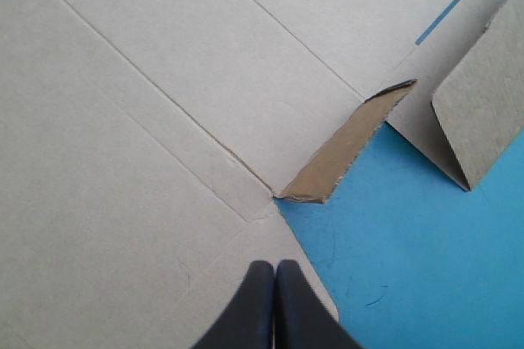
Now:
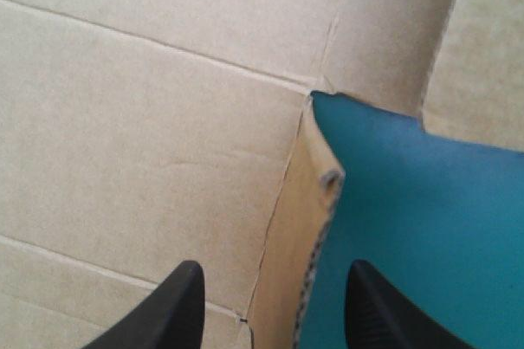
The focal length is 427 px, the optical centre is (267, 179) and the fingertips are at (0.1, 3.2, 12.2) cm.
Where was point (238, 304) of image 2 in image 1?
[277, 187]
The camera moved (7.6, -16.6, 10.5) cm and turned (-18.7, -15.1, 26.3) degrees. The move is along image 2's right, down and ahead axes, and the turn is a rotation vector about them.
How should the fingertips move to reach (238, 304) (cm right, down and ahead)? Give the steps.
Same point in image 1: (277, 187)
Lens distortion: small
Corrected for the turn = (277, 187) rotated by (18.7, 15.1, -26.3) degrees = (362, 12)
Shift in y = 12 - 304 = -292 px
Pixels from centre = 12 - 179 = -167 px
Depth = (focal length * move down - pixels from centre * move ahead) / shift = (427 * (-16.6) - (-167) * 10.5) / (-292) = (-7088.2 - (-1753.5)) / (-292) = -5334.7 / (-292) = 18.3 cm
Right of the camera = (x - centre x) * depth / focal length = (238 - 267) * 18.3 / 427 = -1.2 cm
Down from the camera = (y - centre y) * depth / focal length = (304 - 179) * 18.3 / 427 = 5.4 cm
Offset = (right, down, depth) - fingertips = (-1.2, 5.4, 18.3) - (0.1, 3.2, 12.2) = (-1.3, 2.2, 6.1) cm
Is that point where the fingertips would close? no
